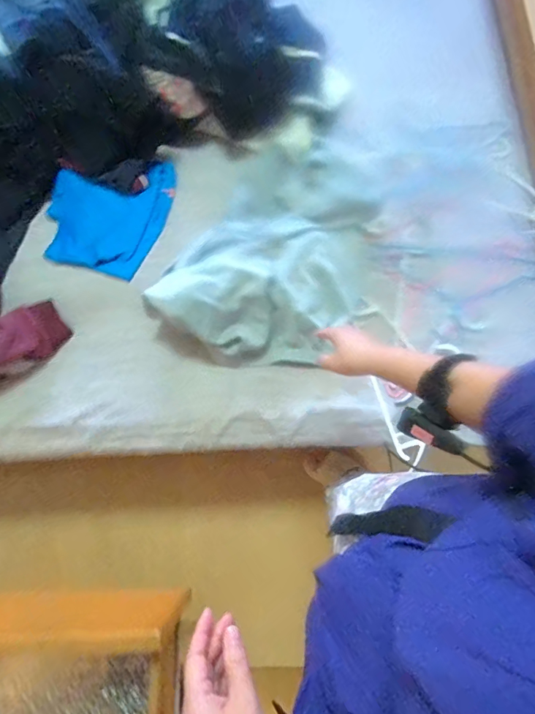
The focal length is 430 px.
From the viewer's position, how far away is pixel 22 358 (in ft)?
2.847

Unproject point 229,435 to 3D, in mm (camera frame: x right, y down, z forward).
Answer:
(-76, 159, 870)

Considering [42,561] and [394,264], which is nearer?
[394,264]

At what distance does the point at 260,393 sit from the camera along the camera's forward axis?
88.0 cm

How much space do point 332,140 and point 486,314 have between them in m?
0.514

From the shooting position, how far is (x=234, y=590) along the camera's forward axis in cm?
105.1

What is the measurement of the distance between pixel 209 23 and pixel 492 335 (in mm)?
897

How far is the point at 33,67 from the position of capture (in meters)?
0.892

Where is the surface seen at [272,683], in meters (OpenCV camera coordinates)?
(0.009, 0.641, 0.845)

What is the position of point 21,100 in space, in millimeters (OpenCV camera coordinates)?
(-512, -533, 895)

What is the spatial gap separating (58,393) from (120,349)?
15.5 centimetres

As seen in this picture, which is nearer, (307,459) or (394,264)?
(394,264)

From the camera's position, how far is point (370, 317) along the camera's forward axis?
918mm

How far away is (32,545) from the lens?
3.709 feet

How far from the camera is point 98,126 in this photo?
93.1 cm

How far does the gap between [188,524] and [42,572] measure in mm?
389

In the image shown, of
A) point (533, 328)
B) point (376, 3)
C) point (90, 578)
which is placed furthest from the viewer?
point (376, 3)

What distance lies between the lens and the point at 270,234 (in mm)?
891

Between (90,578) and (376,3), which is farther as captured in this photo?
(376,3)

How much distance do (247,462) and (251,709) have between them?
0.876m

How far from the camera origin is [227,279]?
84.3cm

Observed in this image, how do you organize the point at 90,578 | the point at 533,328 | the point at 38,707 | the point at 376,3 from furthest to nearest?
the point at 376,3
the point at 90,578
the point at 533,328
the point at 38,707

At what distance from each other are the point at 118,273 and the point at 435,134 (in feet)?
2.501
